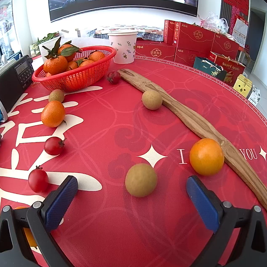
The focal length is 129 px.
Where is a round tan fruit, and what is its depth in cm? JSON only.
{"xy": [141, 180], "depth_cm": 9.0}
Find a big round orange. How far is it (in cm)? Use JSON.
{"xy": [207, 157], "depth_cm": 9.4}
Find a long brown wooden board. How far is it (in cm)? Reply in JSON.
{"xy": [195, 123], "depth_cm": 14.6}
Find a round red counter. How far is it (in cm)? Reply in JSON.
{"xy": [114, 224], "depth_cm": 9.1}
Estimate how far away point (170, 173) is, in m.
0.118
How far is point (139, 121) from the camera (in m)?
0.158
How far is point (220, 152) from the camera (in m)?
0.092
